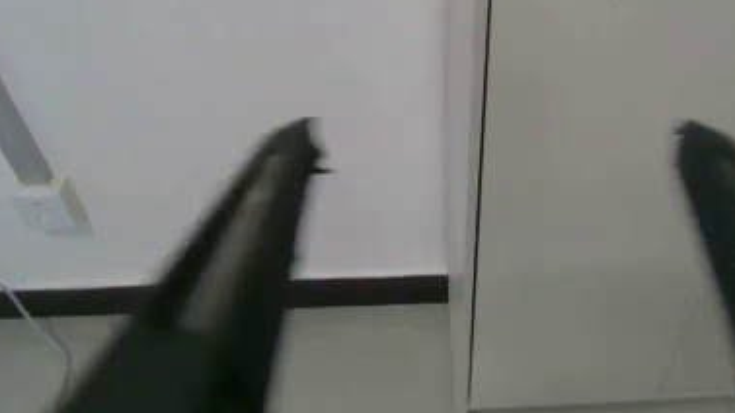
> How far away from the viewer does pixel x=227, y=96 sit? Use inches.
About 27.8 inches.
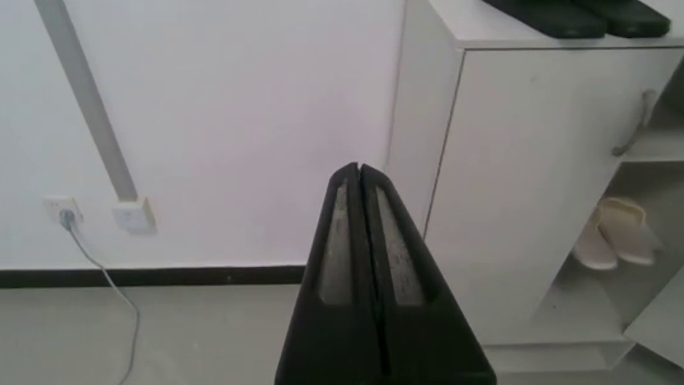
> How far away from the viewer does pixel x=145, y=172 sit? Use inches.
About 28.7 inches.
